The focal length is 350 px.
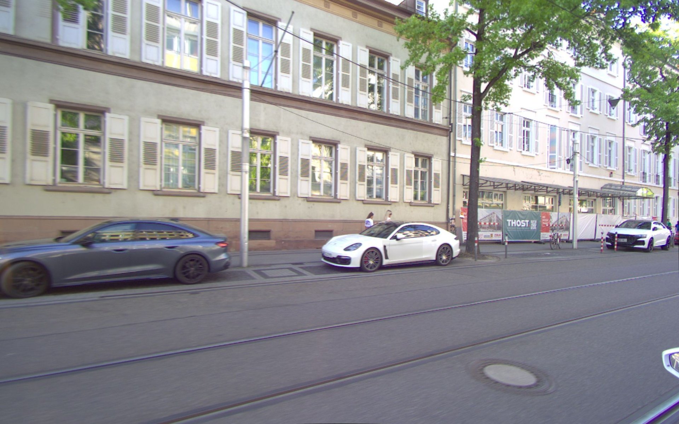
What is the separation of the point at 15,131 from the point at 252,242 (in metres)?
7.72

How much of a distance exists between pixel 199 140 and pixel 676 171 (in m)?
47.3

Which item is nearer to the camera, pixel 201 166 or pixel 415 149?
pixel 201 166

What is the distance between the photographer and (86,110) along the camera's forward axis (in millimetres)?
11179

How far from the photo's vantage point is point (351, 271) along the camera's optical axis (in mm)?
9765

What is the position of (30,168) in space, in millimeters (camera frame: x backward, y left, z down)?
(-10288, 9217, -1311)

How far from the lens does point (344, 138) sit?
15889 mm

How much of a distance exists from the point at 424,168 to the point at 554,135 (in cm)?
1202

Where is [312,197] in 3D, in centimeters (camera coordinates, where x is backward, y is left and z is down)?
(-1498, 126, -72)

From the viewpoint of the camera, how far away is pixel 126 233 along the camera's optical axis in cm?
761

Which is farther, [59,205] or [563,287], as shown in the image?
[59,205]

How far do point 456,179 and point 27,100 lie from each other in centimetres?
1830

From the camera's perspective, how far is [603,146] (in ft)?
92.9

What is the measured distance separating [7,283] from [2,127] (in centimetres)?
625

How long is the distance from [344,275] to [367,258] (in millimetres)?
1431

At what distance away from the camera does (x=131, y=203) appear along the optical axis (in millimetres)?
11655

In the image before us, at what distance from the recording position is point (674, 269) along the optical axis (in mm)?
10500

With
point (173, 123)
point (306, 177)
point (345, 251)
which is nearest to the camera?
point (345, 251)

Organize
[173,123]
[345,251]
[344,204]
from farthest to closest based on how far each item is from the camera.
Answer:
[344,204], [173,123], [345,251]

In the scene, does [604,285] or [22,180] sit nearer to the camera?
[604,285]

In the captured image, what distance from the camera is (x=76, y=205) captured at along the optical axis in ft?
35.8

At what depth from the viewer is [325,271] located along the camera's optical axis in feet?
32.0

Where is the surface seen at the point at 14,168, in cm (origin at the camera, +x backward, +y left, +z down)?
(-1016, 956, -129)
